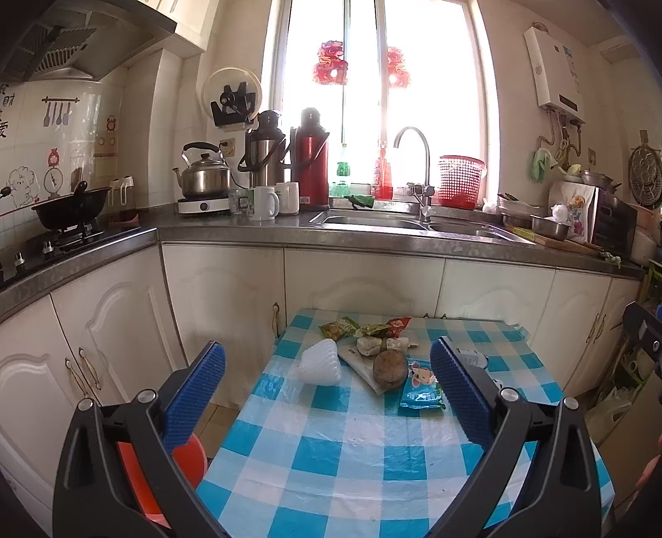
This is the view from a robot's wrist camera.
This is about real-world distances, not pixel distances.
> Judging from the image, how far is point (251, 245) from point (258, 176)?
~42.2cm
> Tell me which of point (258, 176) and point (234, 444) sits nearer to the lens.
That's point (234, 444).
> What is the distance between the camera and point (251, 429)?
The camera is 29.0cm from point (251, 429).
